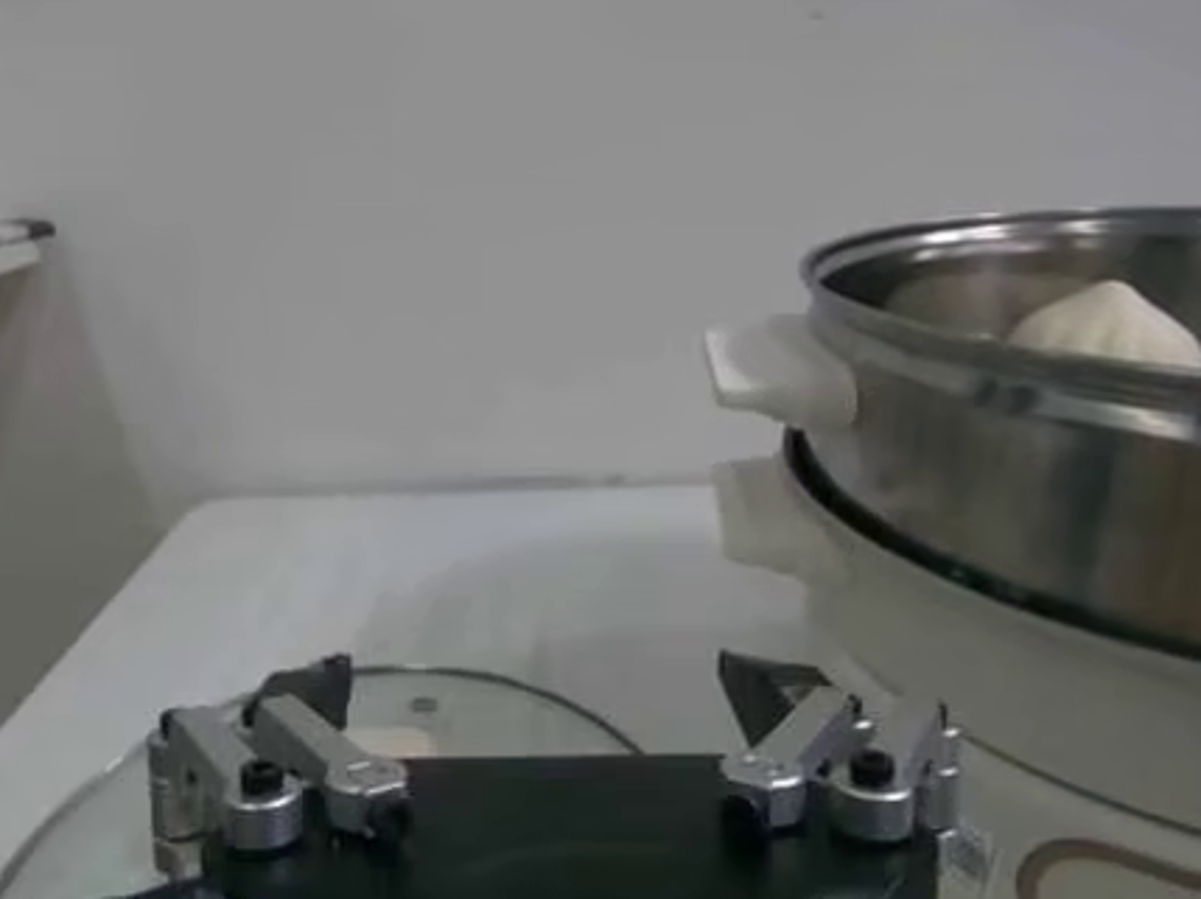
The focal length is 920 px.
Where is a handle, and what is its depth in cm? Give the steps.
Pixel: (782, 379)
Edge pixels: (712, 372), (852, 372)
Span in pixels = 852 − 712 = 140 px
Physical span ≈ 4.7 cm
Depth = focal length × physical span / span in pixels = 920 × 4.7 / 140 = 30.9 cm
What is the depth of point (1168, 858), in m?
0.253
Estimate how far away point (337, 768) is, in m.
0.162
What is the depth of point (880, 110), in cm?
59.9
